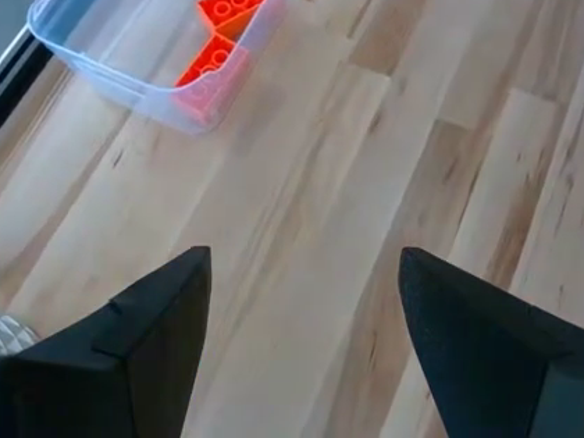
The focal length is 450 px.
<question>Camera frame question: should the TCP go up or down to point at the small orange block @ (230, 7)?</question>
<answer>I'd say up.</answer>
